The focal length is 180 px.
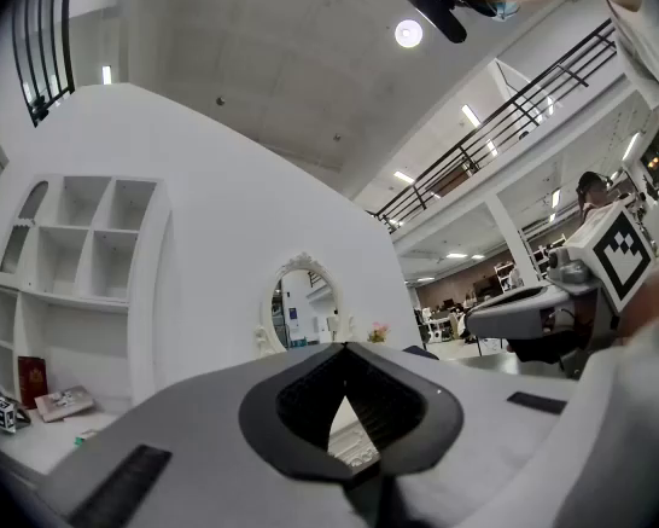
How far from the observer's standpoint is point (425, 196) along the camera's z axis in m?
3.650

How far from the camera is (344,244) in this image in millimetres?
1532

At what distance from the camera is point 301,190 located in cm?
154.1

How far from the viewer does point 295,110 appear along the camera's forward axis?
3577 millimetres

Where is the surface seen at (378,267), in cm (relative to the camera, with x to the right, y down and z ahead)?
(44.5, 3.6, 162.3)

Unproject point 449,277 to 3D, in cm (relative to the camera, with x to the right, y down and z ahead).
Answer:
(462.8, 58.5, 622.4)

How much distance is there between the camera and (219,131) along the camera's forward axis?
4.365ft

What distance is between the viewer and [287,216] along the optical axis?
1358 mm

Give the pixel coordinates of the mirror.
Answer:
(304,303)

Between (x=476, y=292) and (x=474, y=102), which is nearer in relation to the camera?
(x=474, y=102)

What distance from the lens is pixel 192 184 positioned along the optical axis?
106.0 cm

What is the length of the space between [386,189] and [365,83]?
3.341m

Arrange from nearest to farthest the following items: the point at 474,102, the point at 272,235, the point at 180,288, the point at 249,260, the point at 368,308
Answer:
the point at 180,288 < the point at 249,260 < the point at 272,235 < the point at 368,308 < the point at 474,102

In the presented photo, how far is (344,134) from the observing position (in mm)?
4269

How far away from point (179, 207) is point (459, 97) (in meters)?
6.272

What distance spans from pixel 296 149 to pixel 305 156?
1.256 feet

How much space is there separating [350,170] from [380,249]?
15.045 feet

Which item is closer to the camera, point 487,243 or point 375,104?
point 375,104
